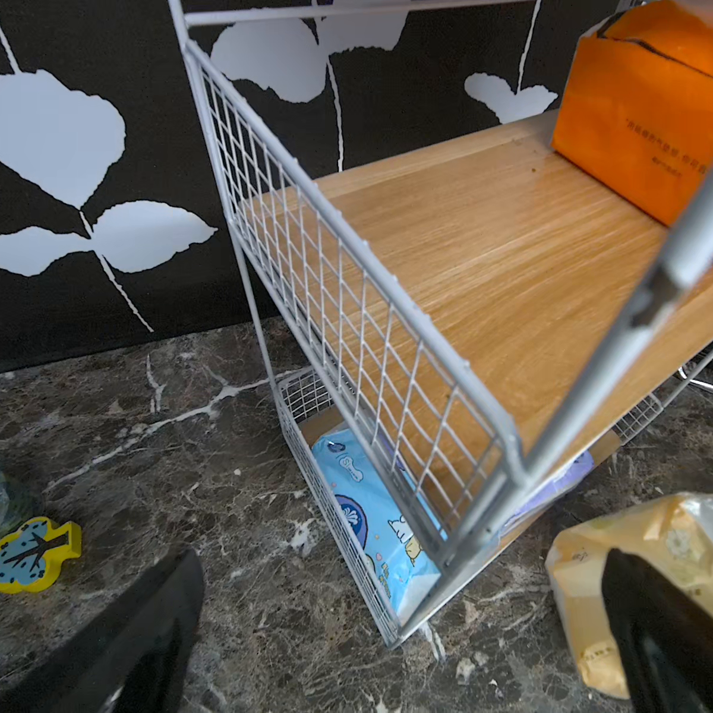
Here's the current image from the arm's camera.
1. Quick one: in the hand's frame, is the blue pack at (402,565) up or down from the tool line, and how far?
down 17.7 centimetres
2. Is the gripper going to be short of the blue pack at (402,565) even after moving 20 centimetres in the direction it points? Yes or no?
no
